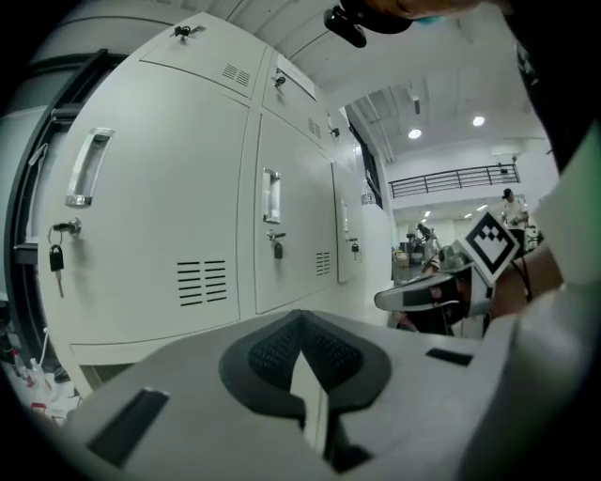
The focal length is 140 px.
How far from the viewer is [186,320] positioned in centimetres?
14.6

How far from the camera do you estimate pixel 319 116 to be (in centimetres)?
45.1

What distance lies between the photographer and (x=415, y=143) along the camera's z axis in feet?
13.09

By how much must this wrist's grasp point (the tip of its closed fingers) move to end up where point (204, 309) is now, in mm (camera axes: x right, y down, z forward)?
(-141, 43, 56)

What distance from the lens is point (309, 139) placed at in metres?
0.38

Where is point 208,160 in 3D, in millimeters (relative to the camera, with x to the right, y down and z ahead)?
(-139, -123, 178)

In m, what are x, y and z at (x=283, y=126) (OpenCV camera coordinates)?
(-0.040, -0.289, 0.300)

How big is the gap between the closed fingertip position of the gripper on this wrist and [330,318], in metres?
0.02

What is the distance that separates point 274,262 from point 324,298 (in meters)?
0.21

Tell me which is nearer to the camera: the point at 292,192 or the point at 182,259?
the point at 182,259

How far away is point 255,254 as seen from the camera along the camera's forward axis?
0.24 metres

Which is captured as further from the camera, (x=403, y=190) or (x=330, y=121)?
(x=403, y=190)

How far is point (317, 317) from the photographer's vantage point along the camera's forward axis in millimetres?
95

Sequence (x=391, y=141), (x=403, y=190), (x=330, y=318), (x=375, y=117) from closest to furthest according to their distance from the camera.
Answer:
(x=330, y=318) → (x=375, y=117) → (x=391, y=141) → (x=403, y=190)

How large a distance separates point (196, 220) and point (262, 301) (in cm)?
16.9

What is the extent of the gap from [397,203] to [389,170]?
1.57 meters

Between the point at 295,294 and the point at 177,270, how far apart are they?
0.741 ft

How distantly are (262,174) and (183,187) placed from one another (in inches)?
5.58

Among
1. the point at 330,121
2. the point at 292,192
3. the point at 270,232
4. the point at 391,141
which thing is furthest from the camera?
the point at 391,141

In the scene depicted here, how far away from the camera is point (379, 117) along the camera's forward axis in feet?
10.93

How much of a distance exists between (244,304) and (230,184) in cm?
19.7

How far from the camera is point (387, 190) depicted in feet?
15.95

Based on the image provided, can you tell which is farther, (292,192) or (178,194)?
(292,192)

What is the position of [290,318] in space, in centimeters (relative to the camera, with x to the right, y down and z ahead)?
(-0.6, 5.5, 9.4)

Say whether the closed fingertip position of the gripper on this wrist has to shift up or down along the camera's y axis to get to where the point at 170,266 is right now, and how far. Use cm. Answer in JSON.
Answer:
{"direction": "up", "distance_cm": 2.1}

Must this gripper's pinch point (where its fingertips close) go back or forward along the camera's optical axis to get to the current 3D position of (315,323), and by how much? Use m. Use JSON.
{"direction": "back", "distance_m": 0.024}

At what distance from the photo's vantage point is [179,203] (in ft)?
0.50
